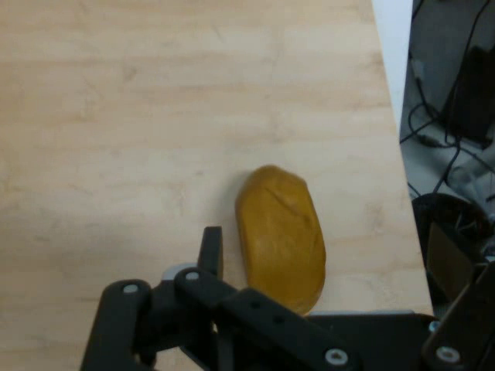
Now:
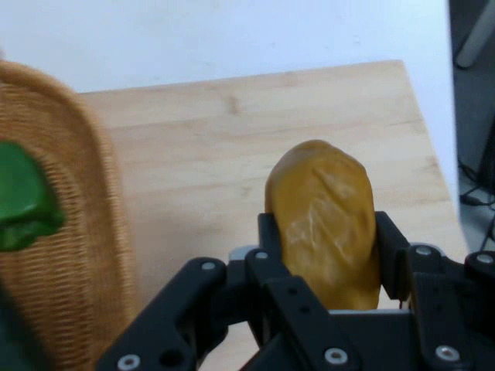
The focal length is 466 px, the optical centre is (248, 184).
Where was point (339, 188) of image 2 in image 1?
moved
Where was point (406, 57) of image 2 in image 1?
out of view
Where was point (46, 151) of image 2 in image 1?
out of view
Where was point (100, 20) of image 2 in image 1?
out of view
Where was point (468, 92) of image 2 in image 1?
[442, 23]
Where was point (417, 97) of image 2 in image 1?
out of view
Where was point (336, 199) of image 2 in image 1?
moved
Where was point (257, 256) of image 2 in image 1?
on the gripper
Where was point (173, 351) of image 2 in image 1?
on the gripper
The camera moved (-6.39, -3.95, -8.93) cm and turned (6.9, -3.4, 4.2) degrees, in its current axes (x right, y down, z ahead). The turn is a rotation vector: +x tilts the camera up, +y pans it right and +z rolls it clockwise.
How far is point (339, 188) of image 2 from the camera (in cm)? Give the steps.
Same point in image 1: it moved, so can't triangulate
Depth ≈ 18.6 cm
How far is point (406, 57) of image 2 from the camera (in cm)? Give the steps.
Same point in image 1: out of view, so can't triangulate
Depth ≈ 52.2 cm
